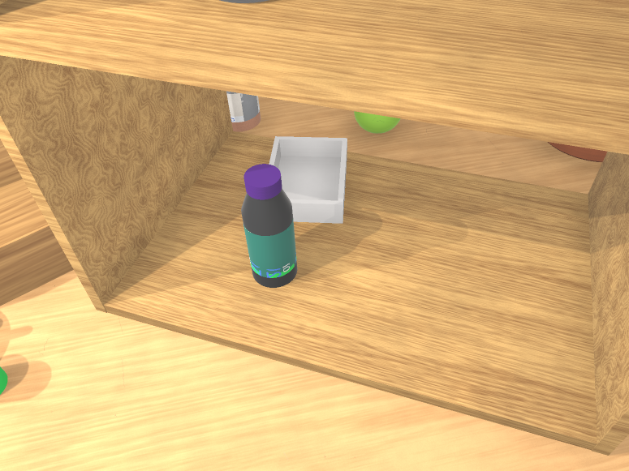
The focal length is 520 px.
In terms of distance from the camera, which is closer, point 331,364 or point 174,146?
point 331,364

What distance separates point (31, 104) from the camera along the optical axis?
0.36 m

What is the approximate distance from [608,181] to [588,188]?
0.10 metres

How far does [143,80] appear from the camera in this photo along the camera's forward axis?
0.47 metres

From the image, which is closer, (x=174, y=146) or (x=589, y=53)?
(x=589, y=53)

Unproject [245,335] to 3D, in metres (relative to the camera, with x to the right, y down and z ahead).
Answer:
(-0.061, 0.088, 0.461)

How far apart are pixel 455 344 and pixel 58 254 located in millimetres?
384

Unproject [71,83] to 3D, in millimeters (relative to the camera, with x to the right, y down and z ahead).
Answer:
(-181, -114, 392)

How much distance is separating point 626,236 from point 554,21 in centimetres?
21.5

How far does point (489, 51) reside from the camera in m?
0.26

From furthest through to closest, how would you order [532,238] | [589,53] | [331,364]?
1. [532,238]
2. [331,364]
3. [589,53]

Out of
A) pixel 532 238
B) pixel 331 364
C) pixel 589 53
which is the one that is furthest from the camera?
pixel 532 238

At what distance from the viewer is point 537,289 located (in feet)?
1.59

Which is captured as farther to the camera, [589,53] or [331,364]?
[331,364]

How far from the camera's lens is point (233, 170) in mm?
620

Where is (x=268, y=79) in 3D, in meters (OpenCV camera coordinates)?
(-0.022, -0.076, 0.254)

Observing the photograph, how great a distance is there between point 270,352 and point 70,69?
27.1 cm

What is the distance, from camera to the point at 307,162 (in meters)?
0.62

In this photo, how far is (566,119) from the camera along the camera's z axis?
0.724 feet

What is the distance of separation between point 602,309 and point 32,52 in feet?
1.50

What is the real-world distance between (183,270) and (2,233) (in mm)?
219

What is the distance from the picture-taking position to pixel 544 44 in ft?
0.87

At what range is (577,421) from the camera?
0.40 metres
